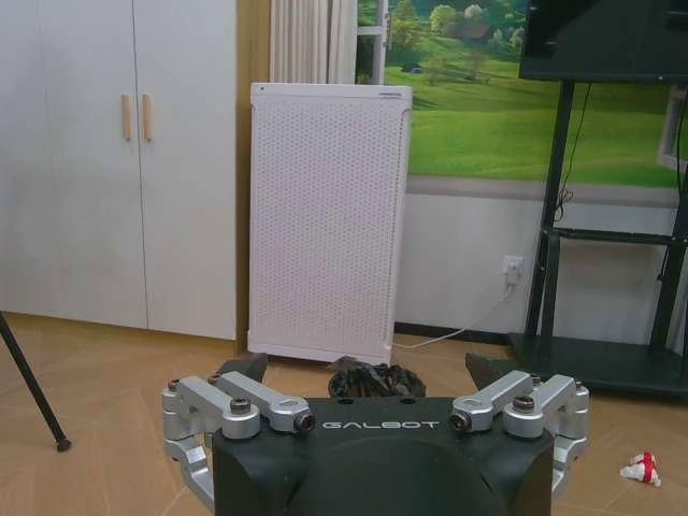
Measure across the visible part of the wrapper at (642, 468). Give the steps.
True size ≈ 8.7 cm
Opposite edges: (639, 481), (647, 451)
Apparent size = sqrt((647 - 639)^2 + (481 - 451)^2) = 31 px
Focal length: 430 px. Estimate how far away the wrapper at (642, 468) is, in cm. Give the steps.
Distance = focal length * true size / apparent size = 430 * 8.7 / 31 = 120.7 cm
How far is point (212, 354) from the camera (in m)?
1.71
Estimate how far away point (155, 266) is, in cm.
170.1
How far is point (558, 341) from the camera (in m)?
1.87
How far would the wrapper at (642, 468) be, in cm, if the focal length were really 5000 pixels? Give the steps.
Distance = focal length * true size / apparent size = 5000 * 8.7 / 31 = 1403.2 cm
